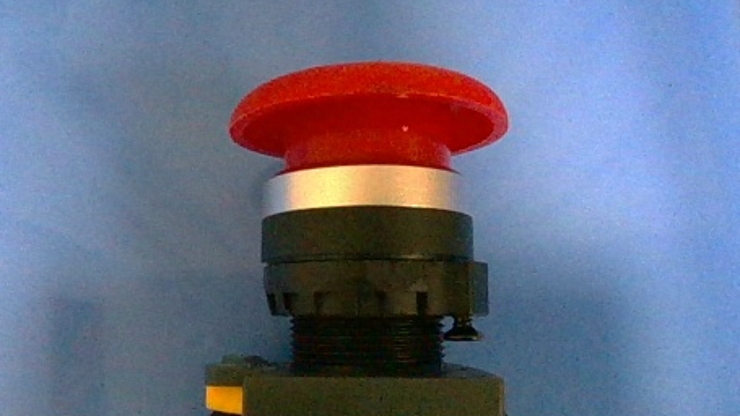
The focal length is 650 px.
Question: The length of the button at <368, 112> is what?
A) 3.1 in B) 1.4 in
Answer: B)

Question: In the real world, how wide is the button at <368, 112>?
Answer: 0.5 in

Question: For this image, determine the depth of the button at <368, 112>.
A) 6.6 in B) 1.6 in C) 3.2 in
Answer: C)

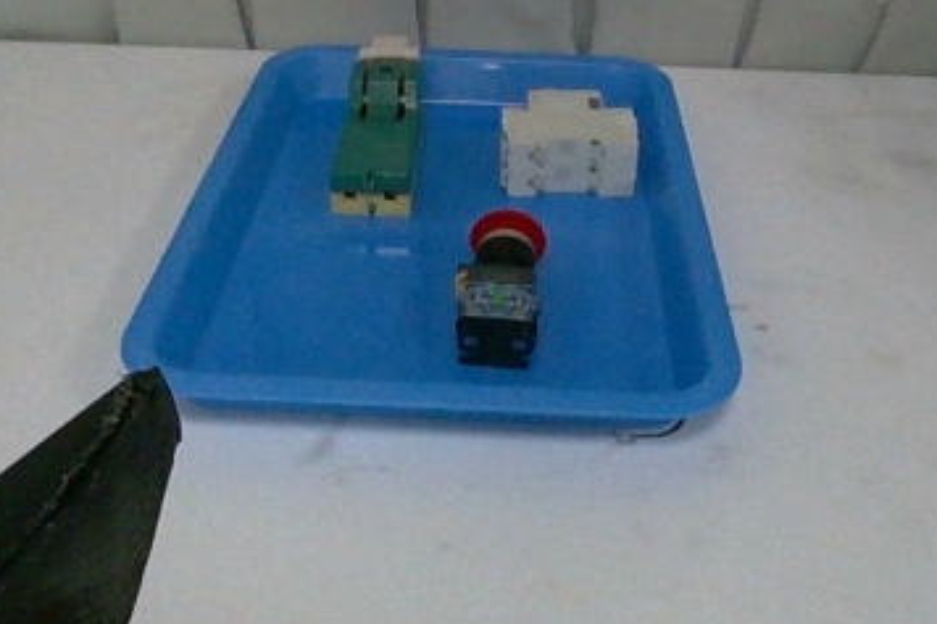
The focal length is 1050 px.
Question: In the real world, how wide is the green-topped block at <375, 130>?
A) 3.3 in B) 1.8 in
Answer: B)

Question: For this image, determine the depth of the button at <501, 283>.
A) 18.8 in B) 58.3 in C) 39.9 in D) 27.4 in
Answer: A)

